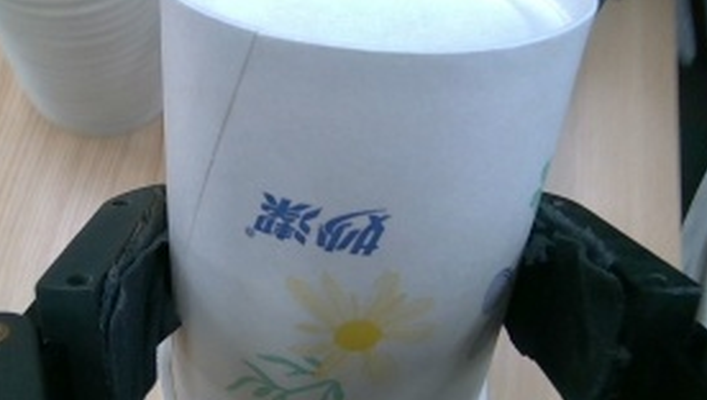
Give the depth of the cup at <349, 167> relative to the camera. roughly 0.054 metres
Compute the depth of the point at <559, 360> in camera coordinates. roughly 0.083 metres
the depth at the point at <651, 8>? roughly 0.343 metres
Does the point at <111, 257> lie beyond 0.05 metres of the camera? yep
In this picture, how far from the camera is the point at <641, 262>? roughly 0.076 metres
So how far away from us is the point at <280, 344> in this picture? roughly 0.066 metres
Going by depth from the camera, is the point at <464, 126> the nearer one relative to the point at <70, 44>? yep
